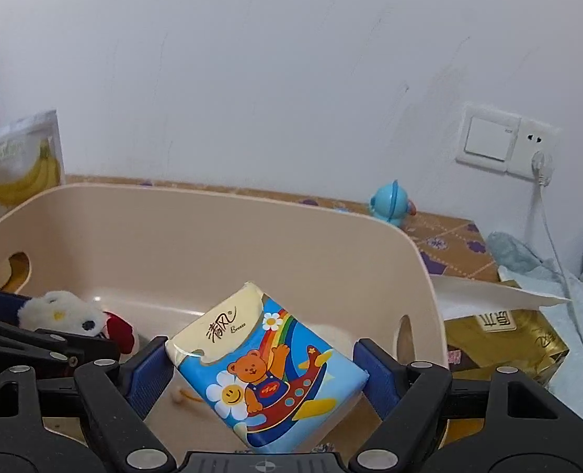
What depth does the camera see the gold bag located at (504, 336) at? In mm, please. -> Approximately 251 mm
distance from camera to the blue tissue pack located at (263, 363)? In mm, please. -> Approximately 120 mm
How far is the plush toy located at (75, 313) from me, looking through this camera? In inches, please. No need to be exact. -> Approximately 7 in
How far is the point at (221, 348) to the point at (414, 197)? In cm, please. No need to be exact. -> Approximately 49 cm
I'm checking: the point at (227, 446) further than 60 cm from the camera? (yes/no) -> No
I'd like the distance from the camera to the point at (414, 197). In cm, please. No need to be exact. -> Approximately 56 cm
